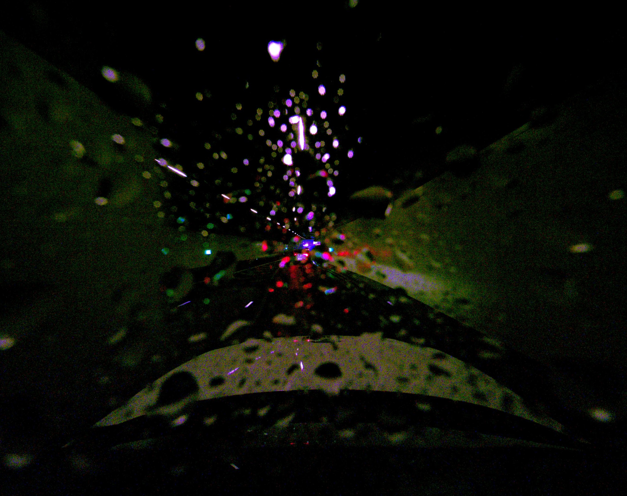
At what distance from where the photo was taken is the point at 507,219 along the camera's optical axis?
334 cm

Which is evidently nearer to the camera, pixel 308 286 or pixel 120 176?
pixel 120 176

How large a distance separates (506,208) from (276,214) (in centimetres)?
2232

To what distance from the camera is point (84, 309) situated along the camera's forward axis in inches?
83.1

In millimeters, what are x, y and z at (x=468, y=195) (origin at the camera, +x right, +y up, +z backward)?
(2669, 896, -4163)

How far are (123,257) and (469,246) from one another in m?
5.09

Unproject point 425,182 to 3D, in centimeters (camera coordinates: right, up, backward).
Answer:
(265, 155, -578)

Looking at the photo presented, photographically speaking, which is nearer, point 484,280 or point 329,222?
point 484,280

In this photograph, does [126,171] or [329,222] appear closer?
[126,171]

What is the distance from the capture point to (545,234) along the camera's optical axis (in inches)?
110

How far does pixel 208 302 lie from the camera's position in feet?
22.3

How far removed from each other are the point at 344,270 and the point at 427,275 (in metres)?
9.60

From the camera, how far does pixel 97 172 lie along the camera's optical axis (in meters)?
2.30

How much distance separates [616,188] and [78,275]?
16.0 ft

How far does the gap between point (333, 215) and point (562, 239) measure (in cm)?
1658

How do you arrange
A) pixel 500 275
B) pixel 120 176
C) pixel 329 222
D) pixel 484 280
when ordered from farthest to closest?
pixel 329 222 → pixel 484 280 → pixel 500 275 → pixel 120 176

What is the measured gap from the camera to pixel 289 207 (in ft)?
65.9

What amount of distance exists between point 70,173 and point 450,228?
18.4 feet

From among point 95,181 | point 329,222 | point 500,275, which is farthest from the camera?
point 329,222

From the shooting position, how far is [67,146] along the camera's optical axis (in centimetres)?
202

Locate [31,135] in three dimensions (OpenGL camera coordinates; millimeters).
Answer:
(-2144, 825, -1759)

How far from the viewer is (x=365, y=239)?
11.5 m

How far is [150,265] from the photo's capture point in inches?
116
